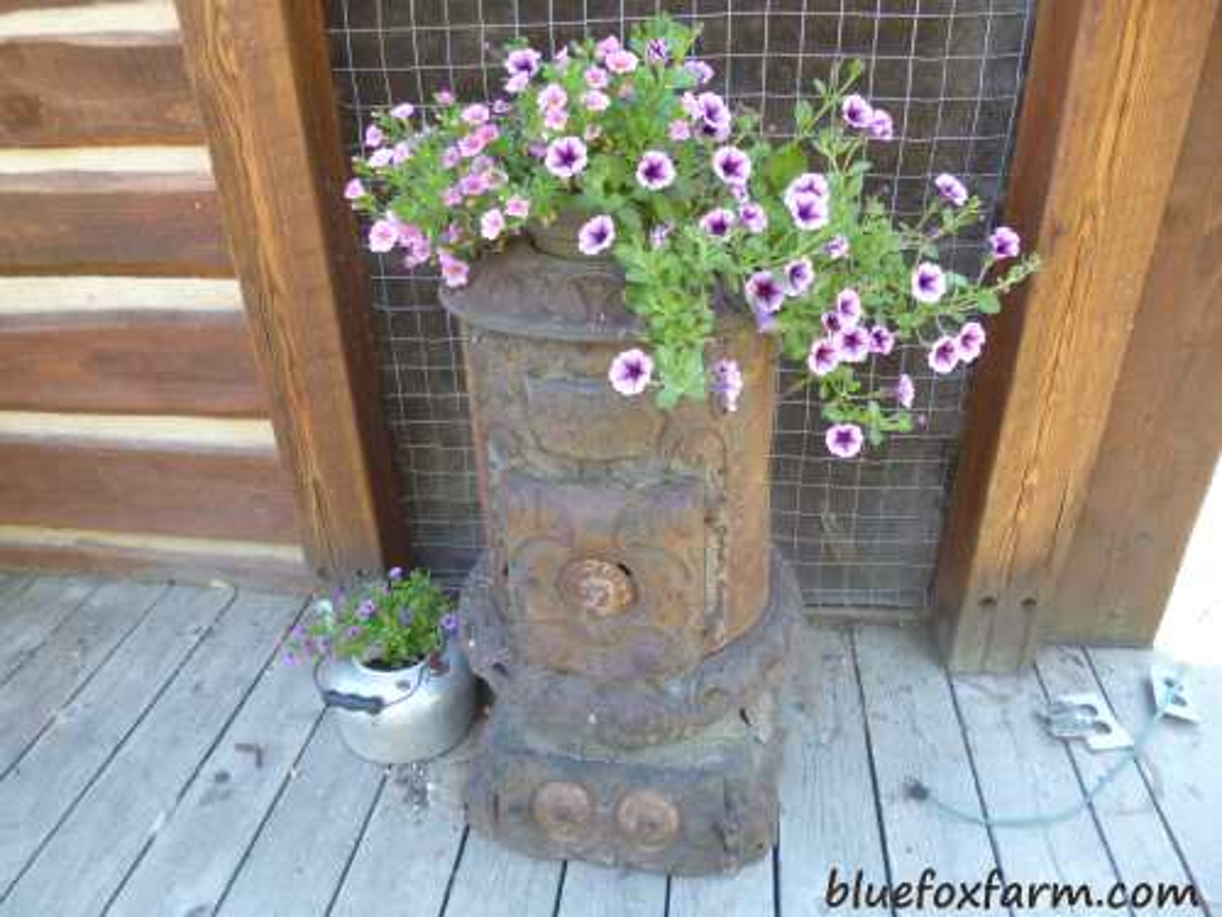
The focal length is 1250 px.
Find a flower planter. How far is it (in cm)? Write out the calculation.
Location: (619, 585)
Endpoints: (570, 233), (663, 869)
Apparent span = √((663 − 570)² + (869 − 233)²) = 643 px
Actual span ≈ 80.0 cm
Depth = focal length × actual span / apparent span = 1250 × 80.0 / 643 = 155.5 cm
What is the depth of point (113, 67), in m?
1.85
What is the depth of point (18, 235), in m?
2.03
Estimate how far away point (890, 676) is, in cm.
200.5
